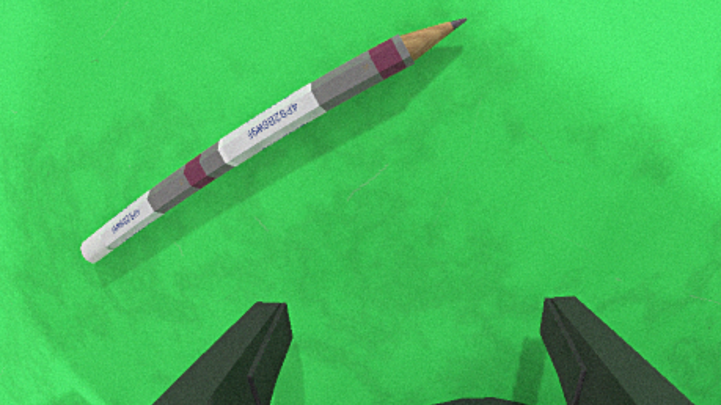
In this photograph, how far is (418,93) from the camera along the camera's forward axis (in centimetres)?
9.6

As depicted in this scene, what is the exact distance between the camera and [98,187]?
0.116 meters

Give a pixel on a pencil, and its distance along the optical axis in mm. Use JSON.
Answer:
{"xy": [267, 132], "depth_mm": 96}

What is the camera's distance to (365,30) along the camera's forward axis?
0.305ft

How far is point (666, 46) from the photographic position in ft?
0.271

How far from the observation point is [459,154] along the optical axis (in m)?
0.099

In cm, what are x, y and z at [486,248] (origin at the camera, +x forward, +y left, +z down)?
(10.6, -3.2, 1.2)

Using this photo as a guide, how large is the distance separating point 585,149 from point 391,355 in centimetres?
7.9

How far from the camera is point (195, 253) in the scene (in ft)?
0.385

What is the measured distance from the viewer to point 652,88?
8.7 cm

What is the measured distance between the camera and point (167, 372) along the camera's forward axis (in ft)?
0.445

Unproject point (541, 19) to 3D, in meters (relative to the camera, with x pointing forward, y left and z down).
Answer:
(0.086, -0.041, -0.043)

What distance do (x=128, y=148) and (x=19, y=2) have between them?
2.82 inches

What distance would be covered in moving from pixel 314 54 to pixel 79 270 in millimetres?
111
